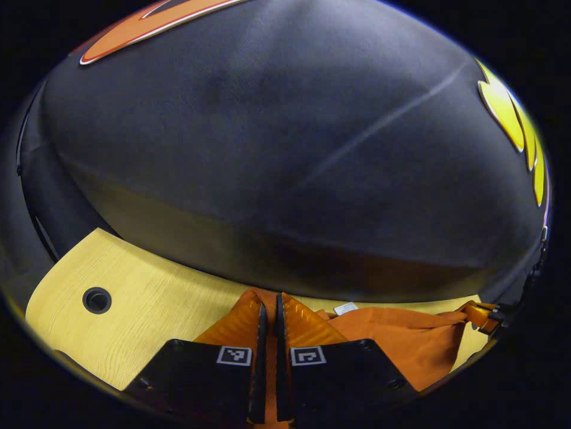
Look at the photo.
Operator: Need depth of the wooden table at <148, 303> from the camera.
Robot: About 18.2 centimeters
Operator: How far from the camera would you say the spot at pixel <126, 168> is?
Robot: About 11.5 centimeters
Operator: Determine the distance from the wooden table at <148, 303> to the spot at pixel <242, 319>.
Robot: About 19.1 centimeters
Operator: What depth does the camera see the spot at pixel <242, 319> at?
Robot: About 10.1 centimeters
